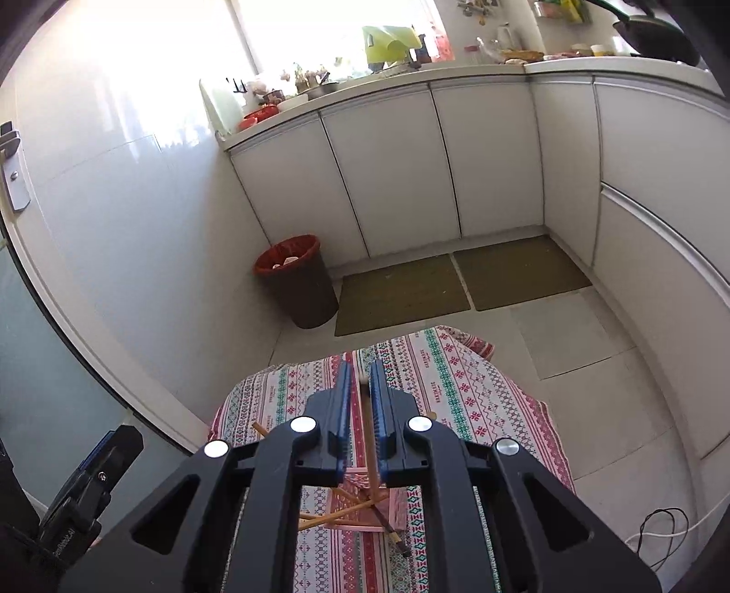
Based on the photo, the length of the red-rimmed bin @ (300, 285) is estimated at 36.7 cm.
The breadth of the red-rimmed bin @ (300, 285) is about 22.7 cm.
